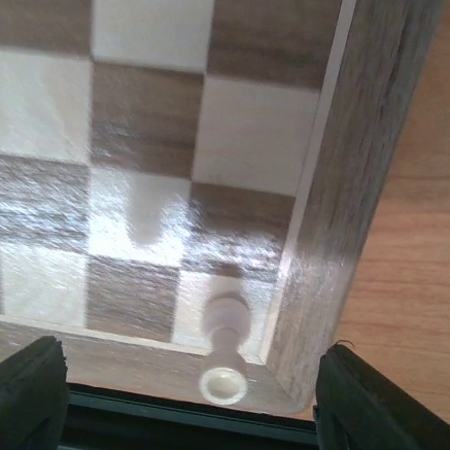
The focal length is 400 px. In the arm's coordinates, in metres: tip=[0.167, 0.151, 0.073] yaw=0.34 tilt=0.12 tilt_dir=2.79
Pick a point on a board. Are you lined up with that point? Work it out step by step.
Board: pixel (138, 109)
Spot straight below the gripper: (207, 283)
Gap right in the image ~ -0.020 m
Gap up in the image ~ 0.055 m
Image right, in the arm's axes = (cos(yaw), sin(yaw)) = (cos(0.34), sin(0.34)) = (0.943, 0.333)
Image up, in the arm's axes = (-sin(yaw), cos(yaw)) = (-0.333, 0.943)
Move = gap right * image right + gap up * image up = -0.020 * (0.943, 0.333) + 0.055 * (-0.333, 0.943) = (-0.037, 0.045) m
New position = tip + move = (0.167, 0.151) + (-0.037, 0.045) = (0.130, 0.196) m
Length of the move = sqrt((-0.037)**2 + 0.045**2) = 0.058 m
Lined up (within 0.02 m)? 0.058 >= 0.02, so no
